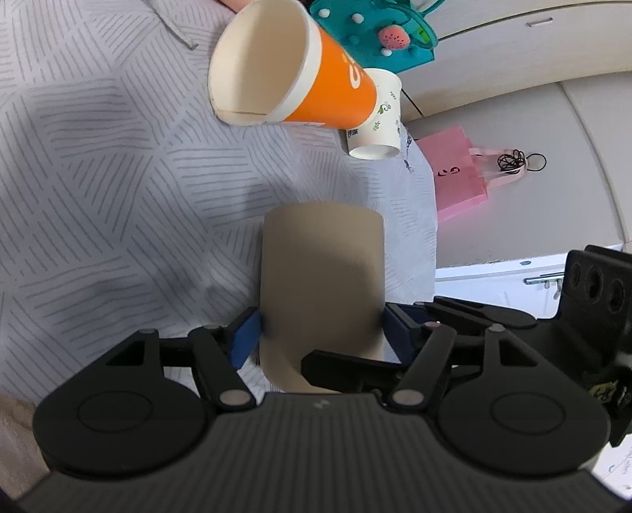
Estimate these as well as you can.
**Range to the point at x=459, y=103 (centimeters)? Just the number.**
101.5

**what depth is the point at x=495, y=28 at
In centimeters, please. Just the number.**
61.7

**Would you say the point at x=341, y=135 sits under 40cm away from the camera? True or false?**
True

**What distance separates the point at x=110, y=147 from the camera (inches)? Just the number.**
4.7

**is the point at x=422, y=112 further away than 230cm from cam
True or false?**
False

